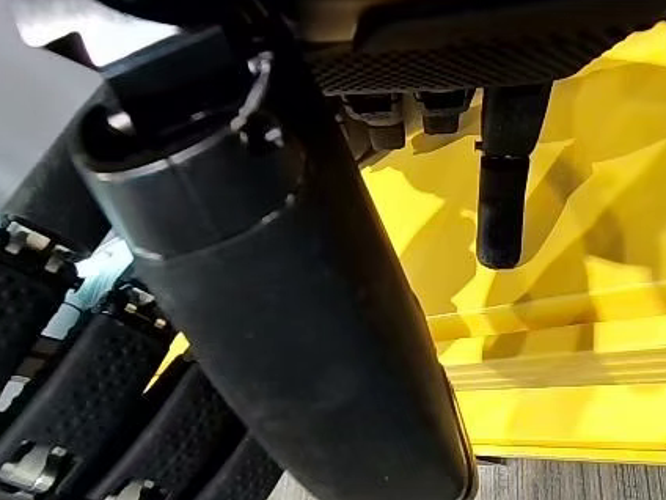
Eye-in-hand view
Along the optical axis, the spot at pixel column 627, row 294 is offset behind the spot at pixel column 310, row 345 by 7 cm.
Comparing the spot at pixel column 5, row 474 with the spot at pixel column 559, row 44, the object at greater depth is the spot at pixel column 5, row 474.
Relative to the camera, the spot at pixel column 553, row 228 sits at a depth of 16 cm.
